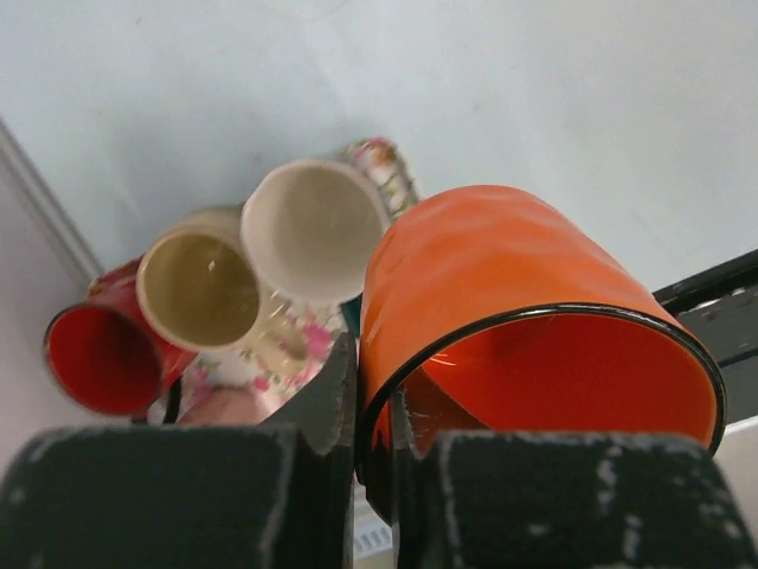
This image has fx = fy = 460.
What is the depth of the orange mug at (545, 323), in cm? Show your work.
Actual span ≈ 6.7 cm
Opposite edges: (360, 345), (664, 310)
Span in pixels = √((664 − 360)² + (345 − 310)²) = 306 px
Distance from the camera = focal length × actual span ÷ span in pixels = 460 × 6.7 ÷ 306 = 10.1 cm
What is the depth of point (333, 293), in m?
0.271
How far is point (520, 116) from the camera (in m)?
0.340
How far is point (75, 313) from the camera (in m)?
0.324
